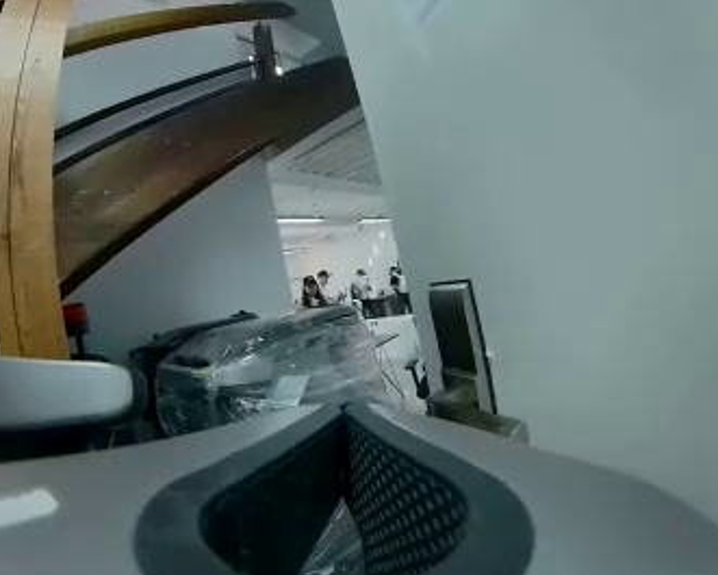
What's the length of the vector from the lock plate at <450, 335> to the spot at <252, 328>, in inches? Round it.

31 in

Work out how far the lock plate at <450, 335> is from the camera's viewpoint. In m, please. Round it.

0.37 m

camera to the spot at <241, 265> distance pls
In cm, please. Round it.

233 cm

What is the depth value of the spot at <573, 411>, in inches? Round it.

10 in

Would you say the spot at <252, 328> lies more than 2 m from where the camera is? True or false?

false

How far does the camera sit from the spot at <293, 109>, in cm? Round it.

112 cm

